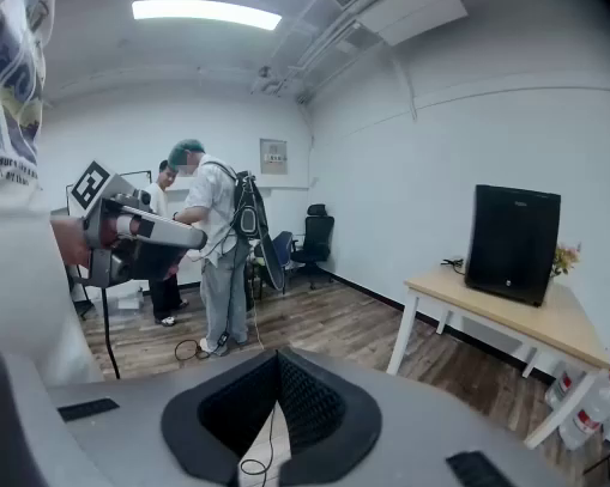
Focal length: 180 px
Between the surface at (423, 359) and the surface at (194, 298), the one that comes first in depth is the surface at (423, 359).
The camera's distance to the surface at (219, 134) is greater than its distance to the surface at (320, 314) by 34 cm.
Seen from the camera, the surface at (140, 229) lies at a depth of 15 cm.
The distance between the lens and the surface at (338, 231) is 268 cm.
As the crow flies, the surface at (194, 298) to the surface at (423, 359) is 255 cm.
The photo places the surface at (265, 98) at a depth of 247 cm.
